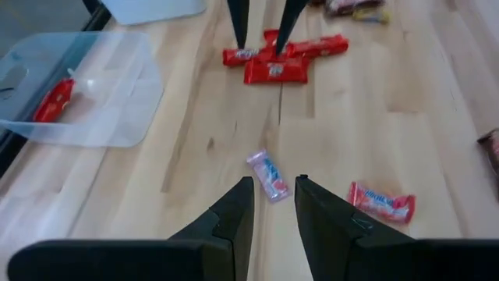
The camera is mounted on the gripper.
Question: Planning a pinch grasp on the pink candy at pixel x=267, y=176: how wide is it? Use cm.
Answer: 2.4 cm

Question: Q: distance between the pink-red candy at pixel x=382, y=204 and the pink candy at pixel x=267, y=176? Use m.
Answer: 0.117 m

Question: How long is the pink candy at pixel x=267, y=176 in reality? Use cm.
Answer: 6.0 cm

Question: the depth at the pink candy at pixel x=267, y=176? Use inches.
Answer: 11.0 in

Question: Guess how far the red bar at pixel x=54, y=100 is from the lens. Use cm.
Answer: 36.5 cm

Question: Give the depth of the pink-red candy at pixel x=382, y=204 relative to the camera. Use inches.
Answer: 9.5 in

